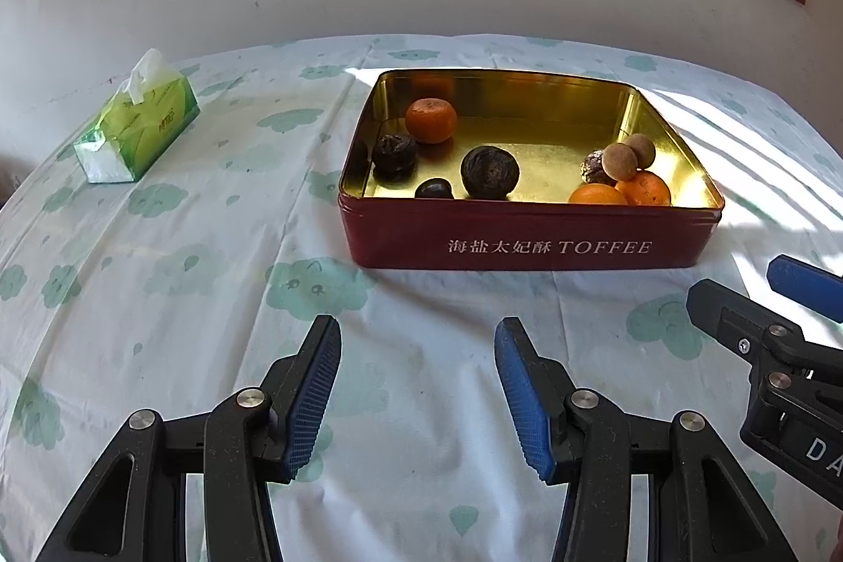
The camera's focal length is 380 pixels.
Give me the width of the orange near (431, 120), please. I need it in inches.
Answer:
Roughly 1.6 in.
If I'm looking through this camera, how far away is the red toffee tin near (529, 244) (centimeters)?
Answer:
The camera is 19.8 cm from the red toffee tin near (529, 244).
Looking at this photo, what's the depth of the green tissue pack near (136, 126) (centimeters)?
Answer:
It's roughly 29.3 cm from the lens.
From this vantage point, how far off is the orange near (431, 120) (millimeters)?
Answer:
I'd estimate 292 mm.
